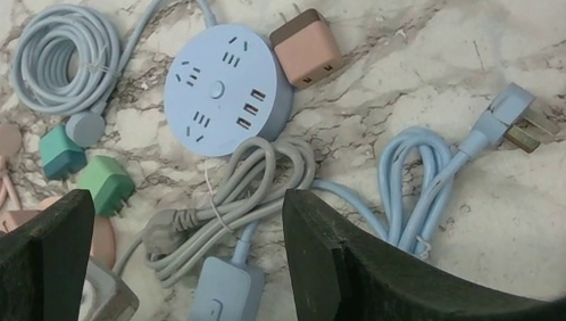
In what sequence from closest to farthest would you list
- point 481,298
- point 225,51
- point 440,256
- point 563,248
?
point 481,298 → point 563,248 → point 440,256 → point 225,51

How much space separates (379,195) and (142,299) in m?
0.23

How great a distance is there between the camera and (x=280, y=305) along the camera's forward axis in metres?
0.38

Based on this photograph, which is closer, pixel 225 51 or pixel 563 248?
pixel 563 248

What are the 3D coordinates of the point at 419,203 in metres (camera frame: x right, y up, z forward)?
(0.083, -0.026, 0.322)

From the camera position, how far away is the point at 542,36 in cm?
32.4

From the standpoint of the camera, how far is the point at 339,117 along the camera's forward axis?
0.38 metres

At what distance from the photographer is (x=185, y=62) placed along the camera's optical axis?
40.6 cm

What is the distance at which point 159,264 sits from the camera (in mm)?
394

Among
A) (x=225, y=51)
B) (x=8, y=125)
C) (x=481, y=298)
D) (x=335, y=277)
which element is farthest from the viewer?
(x=8, y=125)

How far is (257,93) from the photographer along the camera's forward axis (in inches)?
14.74

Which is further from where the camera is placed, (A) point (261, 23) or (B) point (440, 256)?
(A) point (261, 23)

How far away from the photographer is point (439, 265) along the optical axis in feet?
1.11

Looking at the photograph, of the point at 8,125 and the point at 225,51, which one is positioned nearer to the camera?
the point at 225,51

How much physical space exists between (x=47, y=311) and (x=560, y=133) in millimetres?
306

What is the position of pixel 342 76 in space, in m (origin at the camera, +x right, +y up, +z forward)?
(0.043, 0.063, 0.377)

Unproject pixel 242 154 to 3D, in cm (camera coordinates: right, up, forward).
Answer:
(-3.1, 0.5, 37.0)

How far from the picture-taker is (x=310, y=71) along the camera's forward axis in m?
0.36

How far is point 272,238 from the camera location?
390 millimetres

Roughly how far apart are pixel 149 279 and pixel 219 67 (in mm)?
202

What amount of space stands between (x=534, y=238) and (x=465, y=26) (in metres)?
0.14

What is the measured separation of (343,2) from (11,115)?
41.5 cm

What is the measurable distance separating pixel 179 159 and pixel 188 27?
123 millimetres
